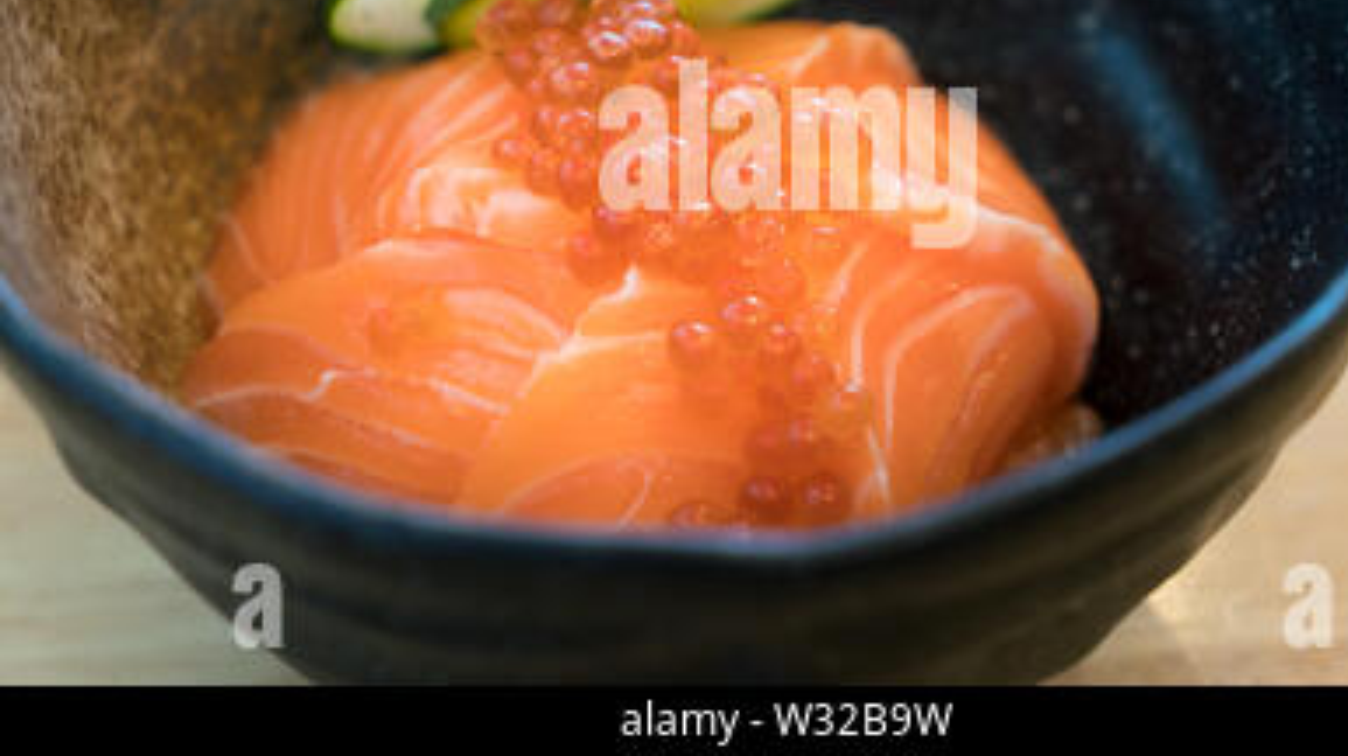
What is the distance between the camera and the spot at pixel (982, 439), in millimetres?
288 millimetres
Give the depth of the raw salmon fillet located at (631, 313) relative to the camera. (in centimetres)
27.3 centimetres
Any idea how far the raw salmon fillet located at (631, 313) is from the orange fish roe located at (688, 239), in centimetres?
1.0 centimetres
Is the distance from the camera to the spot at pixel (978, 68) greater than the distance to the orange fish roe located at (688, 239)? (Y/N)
Y
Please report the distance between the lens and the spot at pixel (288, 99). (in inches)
12.9 inches
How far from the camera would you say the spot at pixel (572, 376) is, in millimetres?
270 millimetres
